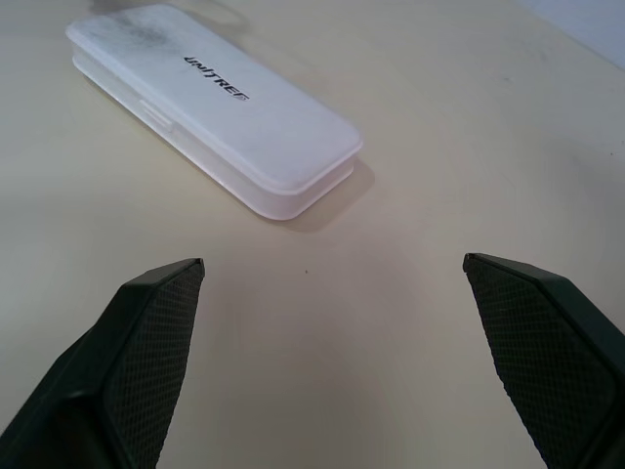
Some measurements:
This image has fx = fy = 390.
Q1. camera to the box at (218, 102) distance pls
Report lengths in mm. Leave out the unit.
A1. 208

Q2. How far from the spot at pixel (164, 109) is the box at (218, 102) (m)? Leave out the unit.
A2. 0.028

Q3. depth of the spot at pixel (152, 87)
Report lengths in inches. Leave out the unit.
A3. 8.0

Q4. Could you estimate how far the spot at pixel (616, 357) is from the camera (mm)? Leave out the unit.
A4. 58

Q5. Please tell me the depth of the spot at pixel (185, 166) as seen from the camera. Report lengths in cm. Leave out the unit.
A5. 21.1

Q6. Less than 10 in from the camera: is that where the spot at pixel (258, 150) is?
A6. Yes

